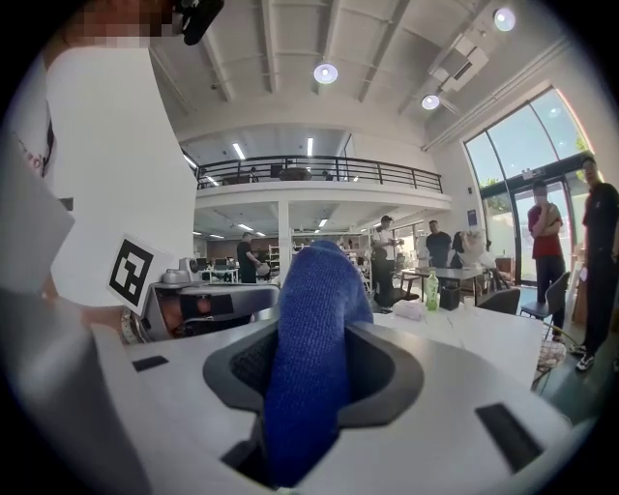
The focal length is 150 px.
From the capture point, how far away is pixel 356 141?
390.1 cm

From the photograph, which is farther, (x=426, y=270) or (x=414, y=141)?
(x=414, y=141)

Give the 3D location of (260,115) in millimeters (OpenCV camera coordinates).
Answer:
(-1581, -4032, 3392)

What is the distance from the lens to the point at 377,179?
12.214 feet

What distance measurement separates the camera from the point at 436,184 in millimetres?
3906

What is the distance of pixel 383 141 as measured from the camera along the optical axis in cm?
393.5

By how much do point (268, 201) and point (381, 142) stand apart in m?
4.116

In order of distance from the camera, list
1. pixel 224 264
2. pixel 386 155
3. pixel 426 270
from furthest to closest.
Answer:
pixel 224 264 → pixel 386 155 → pixel 426 270

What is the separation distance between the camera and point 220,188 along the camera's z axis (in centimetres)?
312.5

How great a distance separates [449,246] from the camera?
86.75 inches

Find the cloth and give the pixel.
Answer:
(314,339)

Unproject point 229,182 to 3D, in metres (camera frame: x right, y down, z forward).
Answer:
(-2.337, -1.860, 3.591)

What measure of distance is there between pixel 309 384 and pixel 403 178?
16.971ft

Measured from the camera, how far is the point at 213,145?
4583 mm

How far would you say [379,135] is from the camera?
12.606 feet

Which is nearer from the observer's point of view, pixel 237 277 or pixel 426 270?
pixel 426 270

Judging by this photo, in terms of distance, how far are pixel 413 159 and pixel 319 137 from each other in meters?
3.574

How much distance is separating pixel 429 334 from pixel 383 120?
238.65 inches
